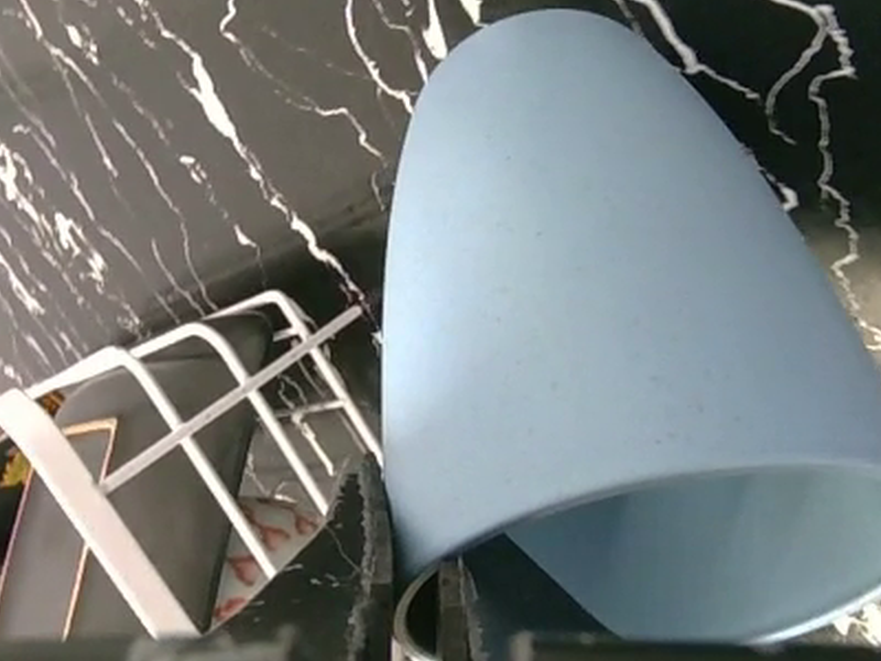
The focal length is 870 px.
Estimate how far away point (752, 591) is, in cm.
14.6
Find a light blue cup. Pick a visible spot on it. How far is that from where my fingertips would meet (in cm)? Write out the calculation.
Where the fingertips would meet: pixel (421, 474), depth ≈ 14.9 cm
Light blue cup: pixel (635, 386), depth ≈ 10.0 cm
Ahead = object depth - fingertip depth = 10.0 - 14.9 = -4.9 cm
Right of the fingertips ≈ 2.5 cm
Down from the fingertips ≈ -1.6 cm
Distance = sqrt(ahead^2 + right^2 + down^2) = sqrt((-4.9)^2 + 2.5^2 + (-1.6)^2) = 5.7 cm
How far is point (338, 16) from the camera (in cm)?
23.1
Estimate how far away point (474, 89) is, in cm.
15.1
